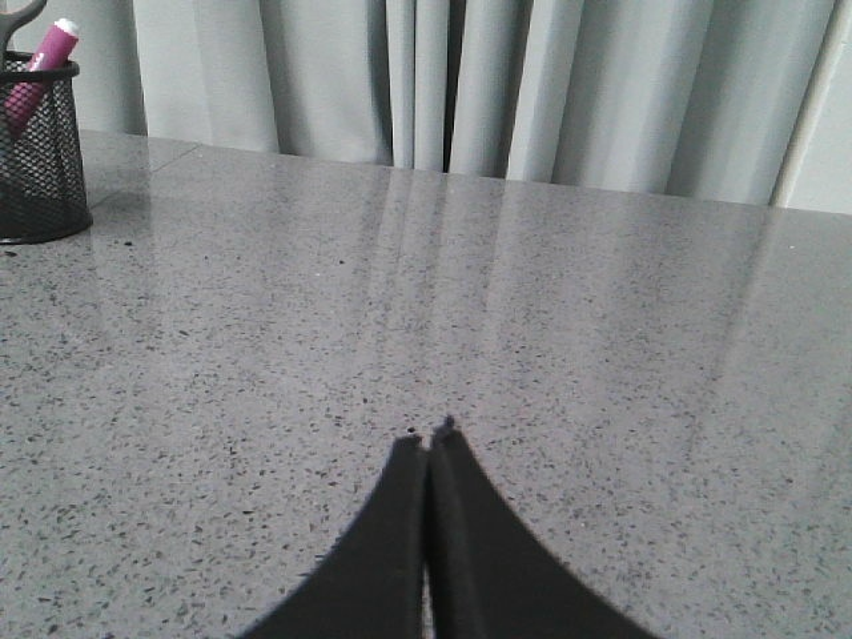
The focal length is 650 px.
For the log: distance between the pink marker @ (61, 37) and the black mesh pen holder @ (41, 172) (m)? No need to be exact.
~0.08 metres

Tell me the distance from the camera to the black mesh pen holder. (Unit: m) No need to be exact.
~0.39 metres

